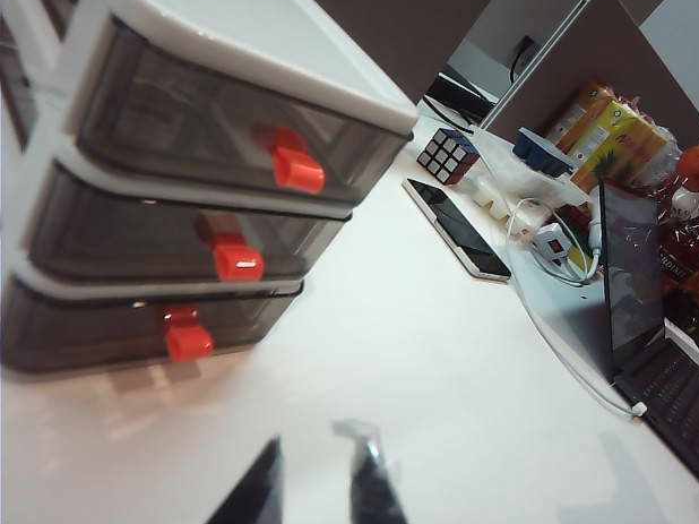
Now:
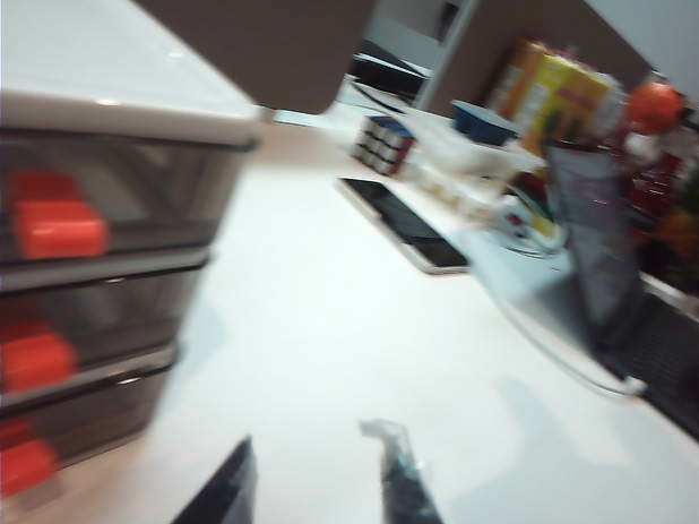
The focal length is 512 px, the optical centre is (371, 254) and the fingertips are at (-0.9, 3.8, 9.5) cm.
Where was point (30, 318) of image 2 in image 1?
[233, 230]
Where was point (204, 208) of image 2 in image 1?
[360, 175]
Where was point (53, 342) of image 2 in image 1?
[254, 252]
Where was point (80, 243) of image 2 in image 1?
[309, 183]
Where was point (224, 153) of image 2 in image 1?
[388, 138]
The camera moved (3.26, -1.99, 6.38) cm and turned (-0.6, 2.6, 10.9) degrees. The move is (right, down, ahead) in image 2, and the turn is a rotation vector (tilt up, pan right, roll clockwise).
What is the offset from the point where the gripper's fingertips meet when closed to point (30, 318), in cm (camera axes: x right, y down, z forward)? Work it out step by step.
Same point in image 1: (233, 230)
Lens distortion: small
With the camera's turn undone = (233, 230) rotated by (0.6, -2.6, -10.9) degrees = (205, 253)
Shift in x = 205 − 30 = 175 px
Pixels from centre = 205 − 371 = -166 px
Depth = (focal length × move right − pixels from centre × move ahead) / shift = (512 × 3.26 − (-166) × 6.38) / 175 = (1669.12 − (-1059.08)) / 175 = 2728.2 / 175 = 15.6 cm
Right of the camera = (x − centre x) × depth / focal length = (30 − 371) × 15.6 / 512 = -10.4 cm
Down from the camera = (y − centre y) × depth / focal length = (318 − 254) × 15.6 / 512 = 1.9 cm
Offset = (right, down, depth) − fingertips = (-10.4, 1.9, 15.6) − (-0.9, 3.8, 9.5) = (-9.5, -1.9, 6.1) cm
Between the fingers? no
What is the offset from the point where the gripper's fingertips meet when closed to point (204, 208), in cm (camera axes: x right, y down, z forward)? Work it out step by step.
Same point in image 1: (360, 175)
Lens distortion: small
With the camera's turn undone = (360, 175) rotated by (0.6, -2.6, -10.9) degrees = (321, 175)
Shift in x = 321 − 204 = 117 px
Pixels from centre = 321 − 371 = -50 px
Depth = (focal length × move right − pixels from centre × move ahead) / shift = (512 × 3.26 − (-50) × 6.38) / 117 = (1669.12 − (-319)) / 117 = 1988.12 / 117 = 17.0 cm
Right of the camera = (x − centre x) × depth / focal length = (204 − 371) × 17.0 / 512 = -5.5 cm
Down from the camera = (y − centre y) × depth / focal length = (208 − 254) × 17.0 / 512 = -1.5 cm
Offset = (right, down, depth) − fingertips = (-5.5, -1.5, 17.0) − (-0.9, 3.8, 9.5) = (-4.6, -5.3, 7.5) cm
Between the fingers? no
